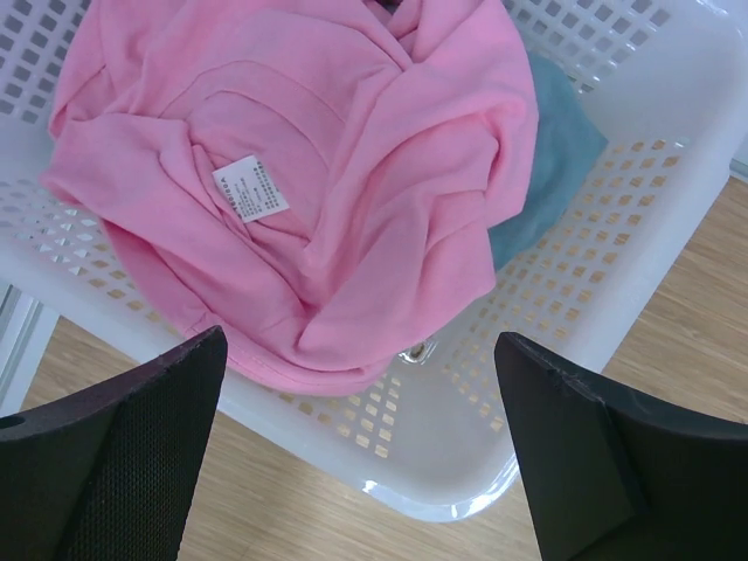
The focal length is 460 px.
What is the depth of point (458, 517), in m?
0.202
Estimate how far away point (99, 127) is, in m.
0.258
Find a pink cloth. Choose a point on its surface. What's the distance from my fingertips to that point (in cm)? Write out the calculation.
Where the fingertips would meet: pixel (364, 339), depth ≈ 14.9 cm
Pink cloth: pixel (390, 125), depth ≈ 21.5 cm
Ahead = object depth - fingertip depth = 21.5 - 14.9 = 6.6 cm
Right of the fingertips ≈ 1.1 cm
Down from the fingertips ≈ -9.2 cm
Distance = sqrt(ahead^2 + right^2 + down^2) = sqrt(6.6^2 + 1.1^2 + (-9.2)^2) = 11.4 cm
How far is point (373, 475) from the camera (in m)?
0.202
